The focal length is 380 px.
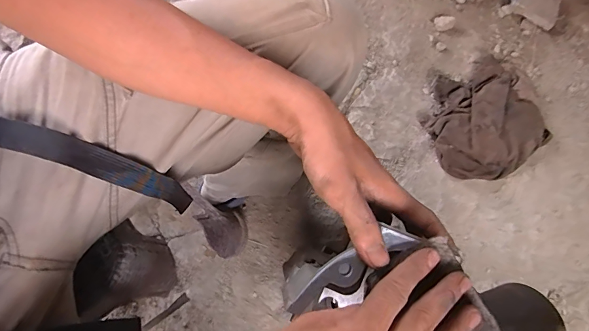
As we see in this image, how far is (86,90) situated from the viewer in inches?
12.29

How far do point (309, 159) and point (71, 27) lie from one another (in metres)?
0.187

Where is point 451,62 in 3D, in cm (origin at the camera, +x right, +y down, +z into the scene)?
(35.3, -23.2, 85.3)

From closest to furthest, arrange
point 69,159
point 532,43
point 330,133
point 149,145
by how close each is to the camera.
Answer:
point 330,133 → point 69,159 → point 149,145 → point 532,43

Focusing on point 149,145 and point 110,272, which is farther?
point 110,272

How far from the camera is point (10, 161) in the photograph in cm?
30.4

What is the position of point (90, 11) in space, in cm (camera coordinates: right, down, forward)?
(-14.0, -10.6, 26.0)

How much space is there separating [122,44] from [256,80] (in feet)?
0.316

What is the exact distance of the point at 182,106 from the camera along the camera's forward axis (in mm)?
328

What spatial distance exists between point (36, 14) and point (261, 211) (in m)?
0.544

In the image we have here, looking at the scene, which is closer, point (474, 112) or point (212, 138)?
point (212, 138)

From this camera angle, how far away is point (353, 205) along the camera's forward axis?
0.800 feet

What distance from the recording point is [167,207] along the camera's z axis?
0.731 m

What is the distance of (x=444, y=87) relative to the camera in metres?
0.821

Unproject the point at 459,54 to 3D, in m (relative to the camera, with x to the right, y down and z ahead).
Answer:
(0.373, -0.251, 0.858)

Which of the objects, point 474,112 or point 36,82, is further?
point 474,112

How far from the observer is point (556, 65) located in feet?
2.779

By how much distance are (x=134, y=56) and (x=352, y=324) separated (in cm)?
22.8

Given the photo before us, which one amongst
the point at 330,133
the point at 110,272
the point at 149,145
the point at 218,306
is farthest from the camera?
the point at 218,306

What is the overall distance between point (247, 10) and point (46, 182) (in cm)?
21.8

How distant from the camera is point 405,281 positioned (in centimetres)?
23.0

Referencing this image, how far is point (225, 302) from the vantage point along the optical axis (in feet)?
2.280

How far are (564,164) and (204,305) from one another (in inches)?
30.32
